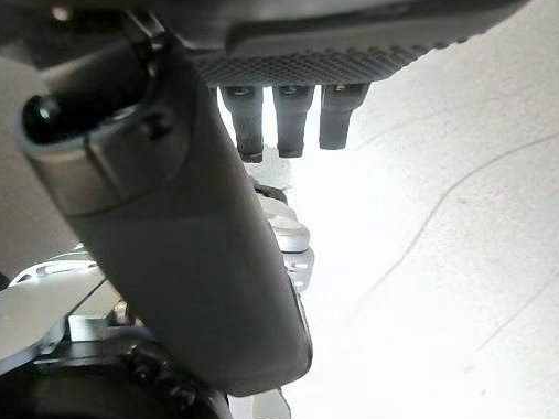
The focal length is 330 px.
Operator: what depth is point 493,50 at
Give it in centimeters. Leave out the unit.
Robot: 61.8
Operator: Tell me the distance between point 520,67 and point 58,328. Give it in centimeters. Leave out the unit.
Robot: 77.8
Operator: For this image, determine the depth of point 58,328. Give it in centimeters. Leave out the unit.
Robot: 9.9
